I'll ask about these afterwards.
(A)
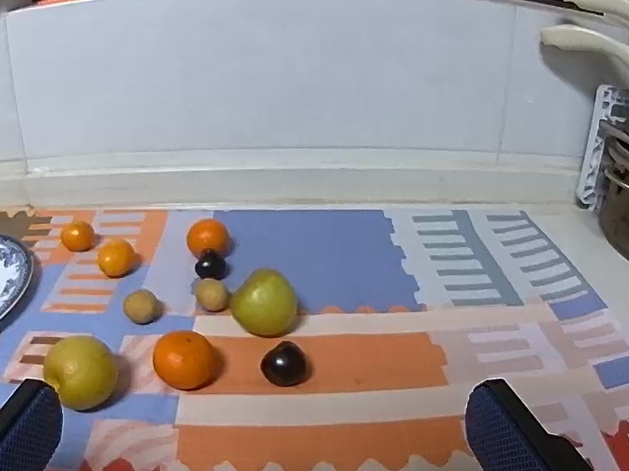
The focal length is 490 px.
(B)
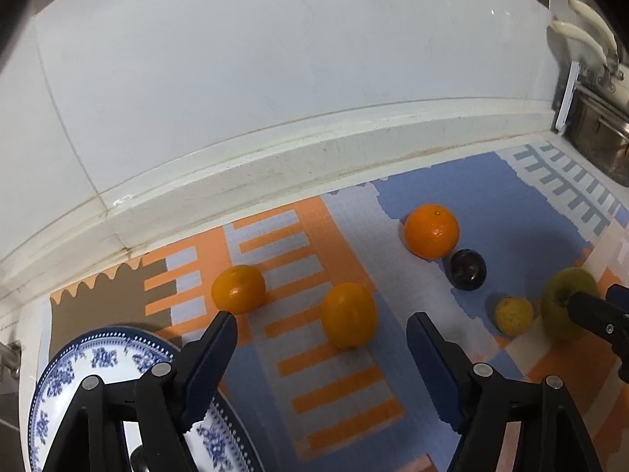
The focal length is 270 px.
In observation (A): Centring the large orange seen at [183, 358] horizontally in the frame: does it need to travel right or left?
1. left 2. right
2

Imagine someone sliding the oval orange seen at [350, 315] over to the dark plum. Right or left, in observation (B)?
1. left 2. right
2

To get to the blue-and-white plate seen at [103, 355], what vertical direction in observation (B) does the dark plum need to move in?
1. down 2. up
1

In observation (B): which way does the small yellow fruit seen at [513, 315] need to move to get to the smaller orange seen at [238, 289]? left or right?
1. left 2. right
1

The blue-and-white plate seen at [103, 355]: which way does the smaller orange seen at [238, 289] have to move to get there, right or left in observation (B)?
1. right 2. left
2

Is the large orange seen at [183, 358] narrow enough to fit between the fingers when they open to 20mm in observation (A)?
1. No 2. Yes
1

